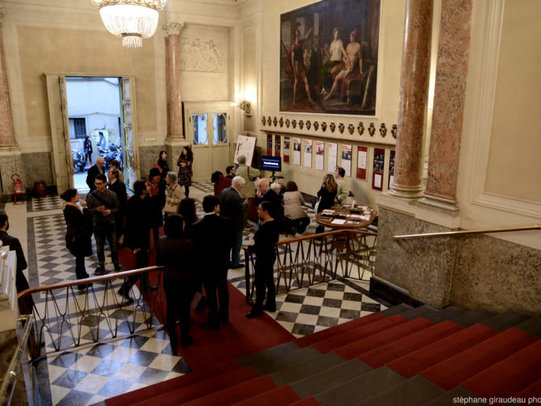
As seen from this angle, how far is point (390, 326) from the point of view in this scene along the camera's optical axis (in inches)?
185

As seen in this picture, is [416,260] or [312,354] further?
[416,260]

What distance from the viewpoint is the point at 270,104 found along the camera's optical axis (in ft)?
44.3

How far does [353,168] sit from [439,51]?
5.73 metres

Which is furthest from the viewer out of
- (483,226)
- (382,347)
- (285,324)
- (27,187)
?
(27,187)

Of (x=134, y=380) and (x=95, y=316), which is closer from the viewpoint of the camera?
(x=134, y=380)

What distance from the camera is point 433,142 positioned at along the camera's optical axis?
4832 mm

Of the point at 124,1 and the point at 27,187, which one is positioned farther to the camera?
the point at 27,187

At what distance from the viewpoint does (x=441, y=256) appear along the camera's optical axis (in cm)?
485

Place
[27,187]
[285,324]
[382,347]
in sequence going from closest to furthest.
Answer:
1. [382,347]
2. [285,324]
3. [27,187]

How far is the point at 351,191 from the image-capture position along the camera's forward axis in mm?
10387

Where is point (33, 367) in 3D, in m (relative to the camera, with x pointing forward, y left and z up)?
(4.45, 2.48, -1.73)

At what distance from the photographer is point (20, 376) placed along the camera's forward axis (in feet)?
9.28

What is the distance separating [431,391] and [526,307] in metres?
2.02

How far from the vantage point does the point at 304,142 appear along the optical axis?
1208cm

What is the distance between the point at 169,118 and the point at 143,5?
22.3 ft

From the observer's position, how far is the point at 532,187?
404cm

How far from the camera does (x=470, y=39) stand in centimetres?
436

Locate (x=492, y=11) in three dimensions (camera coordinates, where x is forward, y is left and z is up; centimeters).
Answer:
(415, -218, 188)

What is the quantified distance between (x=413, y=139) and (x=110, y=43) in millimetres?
11276

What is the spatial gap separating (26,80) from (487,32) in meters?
12.5

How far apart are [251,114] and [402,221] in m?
10.1

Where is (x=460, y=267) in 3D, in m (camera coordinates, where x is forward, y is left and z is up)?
(4.77, -2.14, -0.73)
